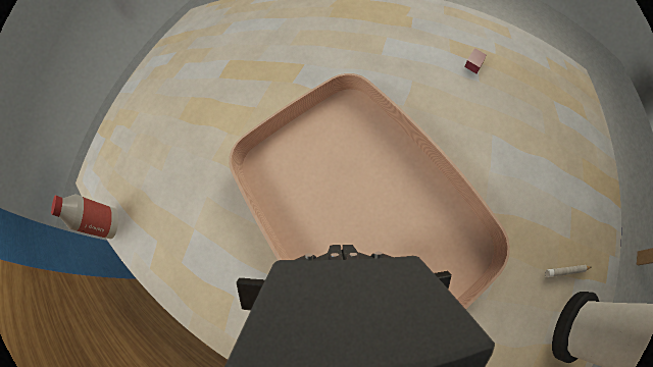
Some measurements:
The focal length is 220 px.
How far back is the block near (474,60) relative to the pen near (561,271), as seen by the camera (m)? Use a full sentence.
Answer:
Relative to the camera, the block near (474,60) is deeper than the pen near (561,271) by 0.093 m.
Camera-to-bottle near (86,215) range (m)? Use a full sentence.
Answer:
The bottle near (86,215) lies at roughly 0.192 m from the camera.
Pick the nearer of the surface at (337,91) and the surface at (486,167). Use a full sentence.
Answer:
In the depth comparison of the surface at (337,91) and the surface at (486,167), the closer one is the surface at (486,167).
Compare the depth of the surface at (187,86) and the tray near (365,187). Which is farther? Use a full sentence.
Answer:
Given the surface at (187,86) and the tray near (365,187), the farther one from the lens is the surface at (187,86).
